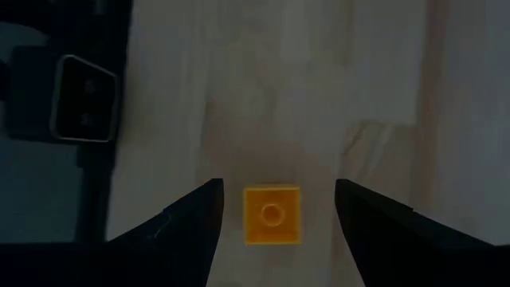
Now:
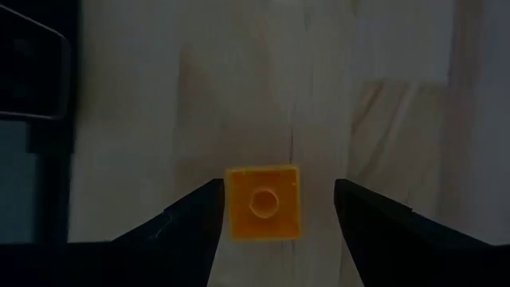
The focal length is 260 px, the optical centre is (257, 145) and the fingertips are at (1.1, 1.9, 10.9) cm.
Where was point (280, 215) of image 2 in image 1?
[283, 225]
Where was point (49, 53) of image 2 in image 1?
[106, 91]
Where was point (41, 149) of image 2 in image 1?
[87, 164]
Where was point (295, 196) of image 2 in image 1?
[295, 210]
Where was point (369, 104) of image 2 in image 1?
[354, 140]
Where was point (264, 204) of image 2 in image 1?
[271, 216]
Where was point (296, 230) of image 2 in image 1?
[295, 238]
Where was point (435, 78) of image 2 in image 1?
[405, 121]
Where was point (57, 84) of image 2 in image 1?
[109, 115]
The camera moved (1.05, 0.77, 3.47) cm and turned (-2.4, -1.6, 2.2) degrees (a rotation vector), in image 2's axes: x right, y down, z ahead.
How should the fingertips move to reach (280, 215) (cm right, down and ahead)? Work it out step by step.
Same point in image 1: (283, 225)
Lens distortion: small
Without the rotation = (283, 225) rotated by (2.4, 1.6, -2.2) degrees = (293, 212)
Disparity in x = 293 - 280 = 13 px
Pixels from centre = 293 - 257 = 36 px
Depth = (focal length · move right - pixels from centre · move ahead) / disparity = (260 · 1.05 - 36 · 3.47) / 13 = (273 - 124.92) / 13 = 148.08 / 13 = 11.4 cm
Right of the camera = (x - centre x) · depth / focal length = (280 - 257) · 11.4 / 260 = 1.0 cm
Down from the camera = (y - centre y) · depth / focal length = (215 - 145) · 11.4 / 260 = 3.1 cm
Offset = (right, down, depth) - fingertips = (1.0, 3.1, 11.4) - (1.1, 1.9, 10.9) = (-0.1, 1.2, 0.5) cm
Between the fingers? maybe
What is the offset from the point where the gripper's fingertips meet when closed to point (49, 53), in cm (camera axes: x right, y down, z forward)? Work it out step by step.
Same point in image 1: (106, 91)
Lens distortion: small
Without the rotation = (106, 91) rotated by (2.4, 1.6, -2.2) degrees = (112, 86)
Disparity in x = 112 - 49 = 63 px
Pixels from centre = 112 - 257 = -145 px
Depth = (focal length · move right - pixels from centre · move ahead) / disparity = (260 · 1.05 - (-145) · 3.47) / 63 = (273 - (-503.15)) / 63 = 776.15 / 63 = 12.3 cm
Right of the camera ≈ -10.0 cm
Down from the camera ≈ -4.4 cm
Offset = (right, down, depth) - fingertips = (-10.0, -4.4, 12.3) - (1.1, 1.9, 10.9) = (-11.1, -6.3, 1.4) cm
Between the fingers? no
